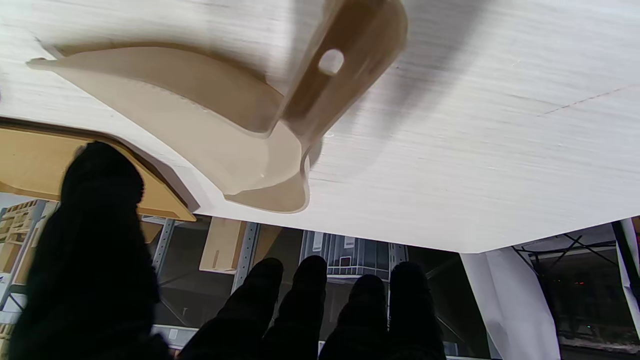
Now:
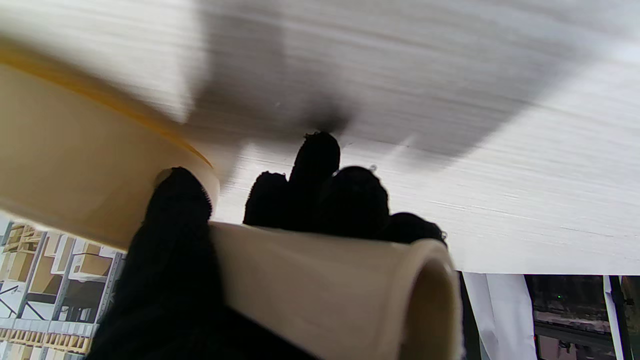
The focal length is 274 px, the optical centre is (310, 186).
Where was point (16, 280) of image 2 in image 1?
[1, 271]
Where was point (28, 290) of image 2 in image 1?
[12, 281]
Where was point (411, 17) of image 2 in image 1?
out of view
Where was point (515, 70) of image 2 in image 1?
out of view
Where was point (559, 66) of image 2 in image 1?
out of view
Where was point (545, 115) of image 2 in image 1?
out of view
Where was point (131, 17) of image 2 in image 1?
out of view
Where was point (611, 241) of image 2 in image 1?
[575, 119]
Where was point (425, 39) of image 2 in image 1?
out of view
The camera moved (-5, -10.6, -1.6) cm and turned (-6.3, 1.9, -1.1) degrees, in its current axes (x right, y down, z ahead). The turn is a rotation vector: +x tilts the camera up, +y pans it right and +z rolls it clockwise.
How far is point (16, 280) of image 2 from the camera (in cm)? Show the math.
Match in image 1: (1, 271)
Lens distortion: too large to triangulate
Depth by eye: about 62.6 cm
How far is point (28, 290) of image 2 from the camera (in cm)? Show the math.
Match in image 1: (12, 281)
Lens distortion: too large to triangulate
Depth by eye: about 63.0 cm
